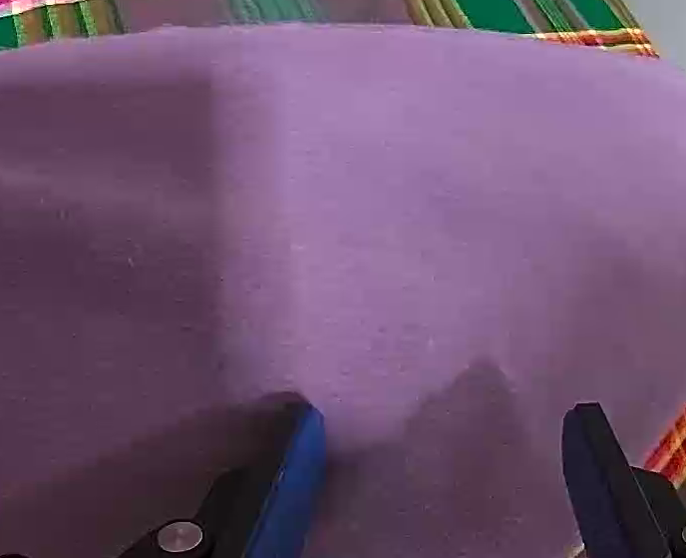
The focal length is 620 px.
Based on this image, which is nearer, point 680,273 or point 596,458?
point 596,458

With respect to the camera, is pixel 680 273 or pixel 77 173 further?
pixel 680 273

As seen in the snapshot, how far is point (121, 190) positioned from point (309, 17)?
95 millimetres

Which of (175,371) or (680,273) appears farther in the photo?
(680,273)

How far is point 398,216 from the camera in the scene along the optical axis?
0.499 ft

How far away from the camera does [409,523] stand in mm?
126

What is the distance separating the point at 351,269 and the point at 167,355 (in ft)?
0.154

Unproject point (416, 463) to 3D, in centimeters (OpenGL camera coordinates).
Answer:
(1.5, -4.1, -13.2)

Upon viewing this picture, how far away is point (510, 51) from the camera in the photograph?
197 mm

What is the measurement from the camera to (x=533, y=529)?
138 mm

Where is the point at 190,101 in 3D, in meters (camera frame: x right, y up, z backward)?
(-0.036, 0.040, -0.136)

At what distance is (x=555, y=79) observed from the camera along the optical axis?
7.98 inches

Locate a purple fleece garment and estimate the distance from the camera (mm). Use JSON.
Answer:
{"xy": [205, 252], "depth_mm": 127}

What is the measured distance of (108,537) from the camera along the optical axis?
0.103 meters

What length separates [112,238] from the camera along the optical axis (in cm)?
12.0

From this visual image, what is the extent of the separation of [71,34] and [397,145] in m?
0.097

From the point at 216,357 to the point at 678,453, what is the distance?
151 millimetres

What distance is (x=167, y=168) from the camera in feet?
0.425
